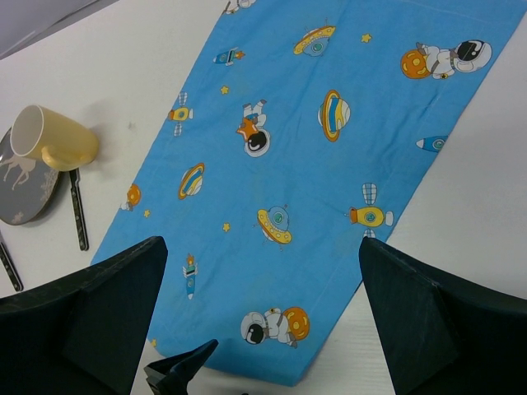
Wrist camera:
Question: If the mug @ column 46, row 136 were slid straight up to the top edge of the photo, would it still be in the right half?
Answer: no

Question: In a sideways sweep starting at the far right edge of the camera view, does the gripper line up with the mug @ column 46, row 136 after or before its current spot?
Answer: after

